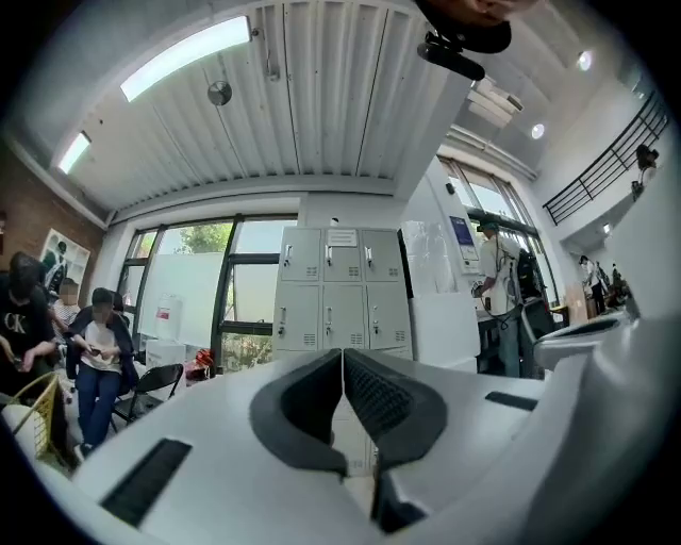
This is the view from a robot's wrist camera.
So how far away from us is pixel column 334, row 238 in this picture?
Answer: Approximately 1151mm.
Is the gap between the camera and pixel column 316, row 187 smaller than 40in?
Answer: no
